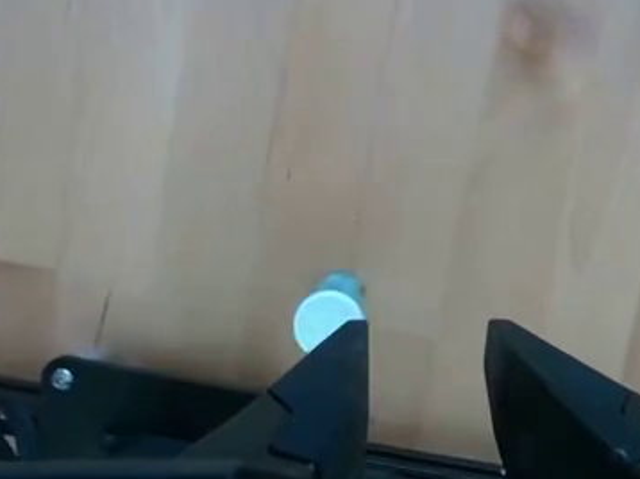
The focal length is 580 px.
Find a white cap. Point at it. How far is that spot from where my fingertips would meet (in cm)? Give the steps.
Where the fingertips would meet: pixel (425, 353), depth: about 11.0 cm
White cap: pixel (328, 308), depth: about 22.3 cm
Ahead = object depth - fingertip depth = 22.3 - 11.0 = 11.3 cm
Right of the fingertips: about -2.7 cm
Down from the fingertips: about 0.2 cm
Straight-line distance = sqrt(ahead^2 + right^2 + down^2) = sqrt(11.3^2 + (-2.7)^2 + 0.2^2) = 11.6 cm
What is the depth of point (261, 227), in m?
0.280
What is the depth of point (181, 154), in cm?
27.5
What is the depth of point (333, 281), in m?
0.277
